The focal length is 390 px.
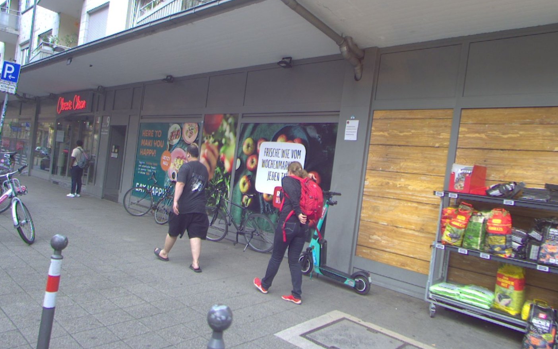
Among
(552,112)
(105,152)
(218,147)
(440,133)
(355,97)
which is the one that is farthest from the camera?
(105,152)

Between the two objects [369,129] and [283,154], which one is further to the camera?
[283,154]

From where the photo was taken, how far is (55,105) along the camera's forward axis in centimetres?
1528

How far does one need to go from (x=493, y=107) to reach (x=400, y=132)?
3.84ft

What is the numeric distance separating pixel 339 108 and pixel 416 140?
4.47 ft

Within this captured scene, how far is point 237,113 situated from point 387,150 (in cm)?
340

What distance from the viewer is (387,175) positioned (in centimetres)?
579

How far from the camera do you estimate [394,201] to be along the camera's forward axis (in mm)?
5693

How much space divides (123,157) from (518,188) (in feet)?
35.5

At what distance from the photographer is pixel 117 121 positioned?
1156 cm

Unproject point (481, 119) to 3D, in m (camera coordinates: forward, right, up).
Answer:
(5.06, 2.52, 0.66)

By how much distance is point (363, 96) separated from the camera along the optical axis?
6.08m

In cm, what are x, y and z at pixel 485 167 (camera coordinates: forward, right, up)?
(500, 254, 8)

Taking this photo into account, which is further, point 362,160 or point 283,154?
point 283,154

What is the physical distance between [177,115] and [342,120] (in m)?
4.78

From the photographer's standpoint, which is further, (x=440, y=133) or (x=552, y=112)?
(x=440, y=133)

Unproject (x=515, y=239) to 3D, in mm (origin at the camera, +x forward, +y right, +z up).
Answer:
(4279, 2480, -658)

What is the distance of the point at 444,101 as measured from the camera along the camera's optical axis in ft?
17.6

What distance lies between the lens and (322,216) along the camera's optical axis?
453 centimetres

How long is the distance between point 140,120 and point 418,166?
7807 millimetres

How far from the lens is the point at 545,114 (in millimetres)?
4662

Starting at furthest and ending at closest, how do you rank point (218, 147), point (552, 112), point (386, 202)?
point (218, 147), point (386, 202), point (552, 112)

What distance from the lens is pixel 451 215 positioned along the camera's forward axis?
4.69m
